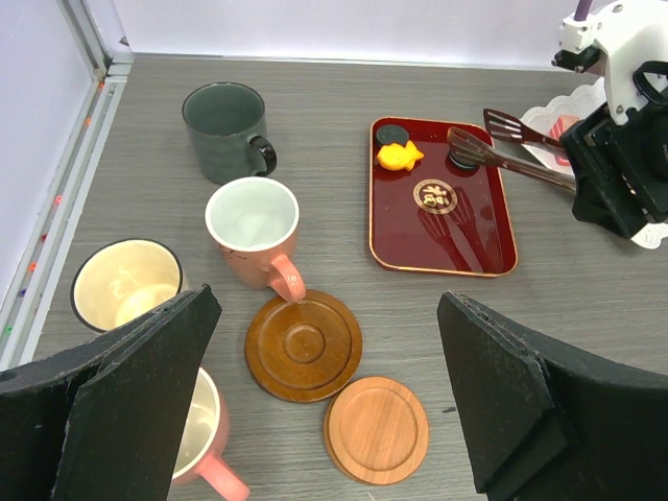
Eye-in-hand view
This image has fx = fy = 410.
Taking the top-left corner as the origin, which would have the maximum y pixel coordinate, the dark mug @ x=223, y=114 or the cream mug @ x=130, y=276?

the cream mug

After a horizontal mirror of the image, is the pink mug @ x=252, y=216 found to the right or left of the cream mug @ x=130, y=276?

left

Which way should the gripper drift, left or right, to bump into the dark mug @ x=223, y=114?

left

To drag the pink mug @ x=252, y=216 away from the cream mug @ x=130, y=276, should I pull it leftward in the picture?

no

